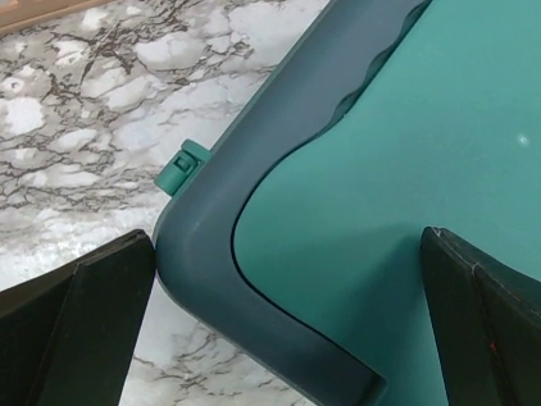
range to the spot at pixel column 386, row 319 ... 5.8in
the spot at pixel column 278, row 135 z distance from camera ... 5.8in
the spot at pixel column 328, row 23 depth ... 6.0in
distance the spot at pixel column 386, row 319 to the spot at pixel column 468, row 24 ... 3.8in
3D distance between the spot at pixel column 435, row 352 and the spot at pixel column 192, row 314 ... 2.8in
distance the spot at pixel column 513, row 254 to the spot at pixel column 328, row 23 ... 3.6in
camera-to-spot at pixel column 468, row 24 distance ... 6.1in
camera-to-spot at pixel column 192, row 314 distance ... 5.8in
